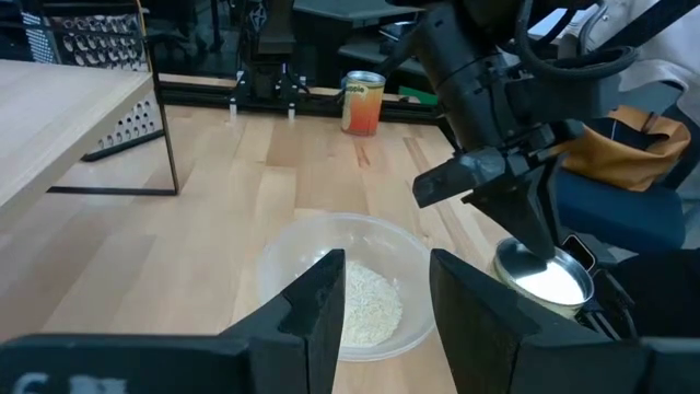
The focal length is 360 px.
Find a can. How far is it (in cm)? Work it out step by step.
Pixel: (365, 82)
Edges: (356, 135), (367, 71)
Span in the image = sqrt((367 - 356)^2 + (135 - 71)^2) = 65 px
Physical span: about 10.9 cm
Distance from the camera = focal length * physical span / span in the image = 360 * 10.9 / 65 = 60.4 cm
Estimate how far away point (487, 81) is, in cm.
24.6
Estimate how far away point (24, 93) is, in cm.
27.2
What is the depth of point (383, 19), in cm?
104.0
